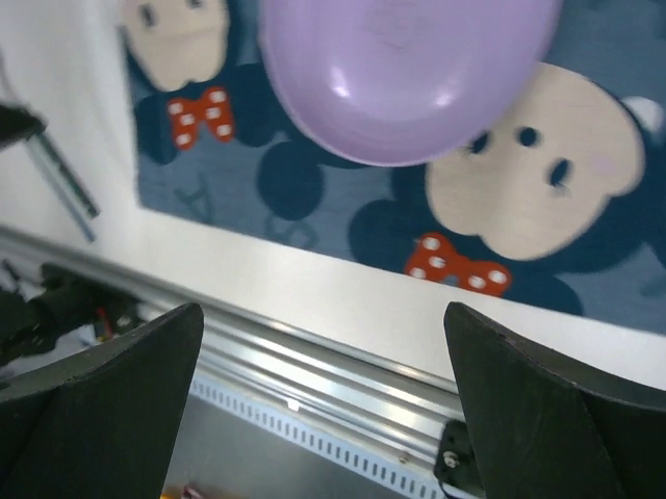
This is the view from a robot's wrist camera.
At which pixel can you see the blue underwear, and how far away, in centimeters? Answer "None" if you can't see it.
None
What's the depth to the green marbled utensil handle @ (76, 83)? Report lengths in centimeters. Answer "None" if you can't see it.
None
Checking: how far is the surface at (573, 406) from my camera right now? Report lengths in centimeters.
7.2cm
Could you tell me how far apart the surface at (170, 395) and the placemat @ (312, 198) really are? Report lengths in centimeters. Answer "None" if you can't see it.
26.5cm
At what distance from the camera does the surface at (421, 134) appear? Report lengths in centimeters.
29.5cm
Find the purple plate. Give the pixel, then the depth in centimeters. Answer "None" if you can't see it.
(406, 62), 29.1cm
